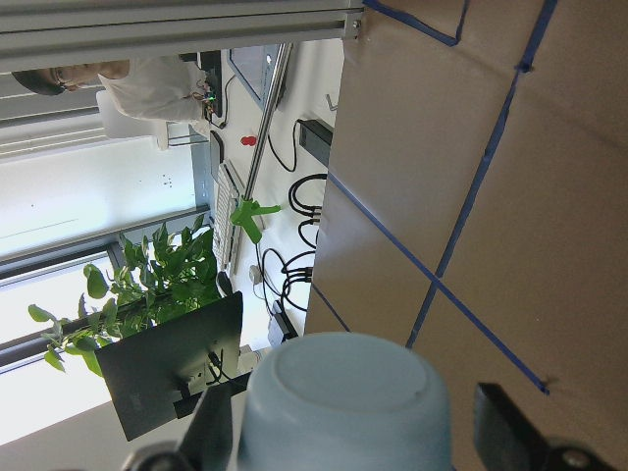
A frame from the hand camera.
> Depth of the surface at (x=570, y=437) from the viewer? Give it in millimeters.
434
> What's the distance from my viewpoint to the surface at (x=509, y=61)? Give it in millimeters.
376
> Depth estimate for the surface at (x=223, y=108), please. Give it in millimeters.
1162
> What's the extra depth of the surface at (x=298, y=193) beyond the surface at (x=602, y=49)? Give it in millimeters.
628
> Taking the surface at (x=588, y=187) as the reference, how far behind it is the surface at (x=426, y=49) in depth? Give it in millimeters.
96
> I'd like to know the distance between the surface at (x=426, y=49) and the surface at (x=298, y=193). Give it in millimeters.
524
